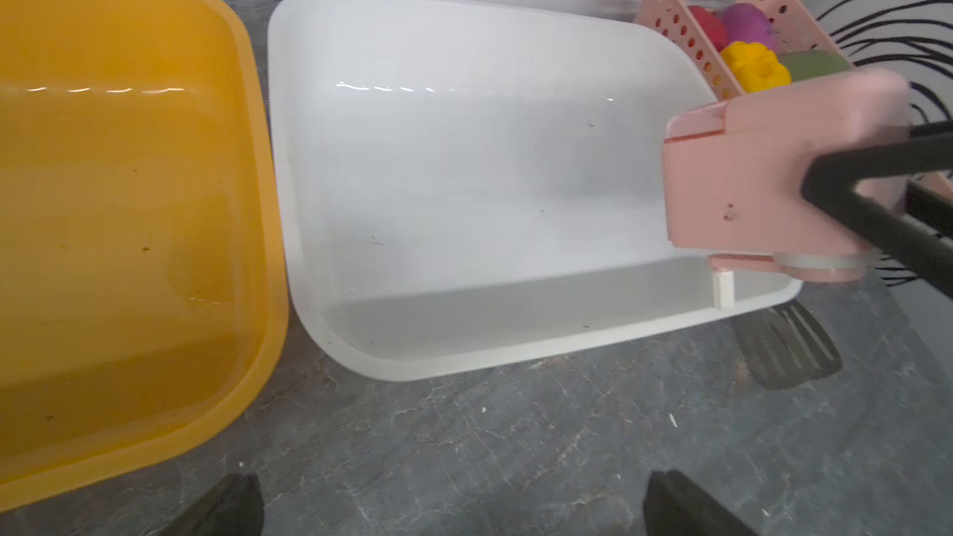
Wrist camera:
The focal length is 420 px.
**how far left or right do the fingers have to go to be in line with the yellow box @ (52,200)
Measure in centimeters.**
left by 22.6

**How much do I need to move up or down, in my own frame, to center the gripper on the yellow box @ (52,200) in centimeters?**
up by 0.7

**Report the distance the yellow box @ (52,200) lies ahead of the fingertips along the gripper's heading. Measure in centimeters. Leave out the unit.**
16.2

